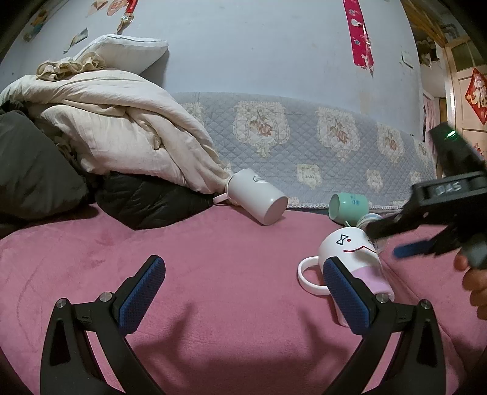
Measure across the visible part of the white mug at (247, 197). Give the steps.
Real span ≈ 13.4 cm
Endpoints: (226, 182), (277, 219)
Span in the image = √((277 − 226)² + (219 − 182)²) = 63 px
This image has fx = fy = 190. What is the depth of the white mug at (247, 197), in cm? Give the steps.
Distance = focal length × real span / span in the image = 190 × 13.4 / 63 = 40.4 cm
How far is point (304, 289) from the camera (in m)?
0.20
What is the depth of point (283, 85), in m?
0.62
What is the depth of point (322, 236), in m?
0.35
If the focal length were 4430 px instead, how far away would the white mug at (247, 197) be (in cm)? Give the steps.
Distance = focal length × real span / span in the image = 4430 × 13.4 / 63 = 942.3 cm
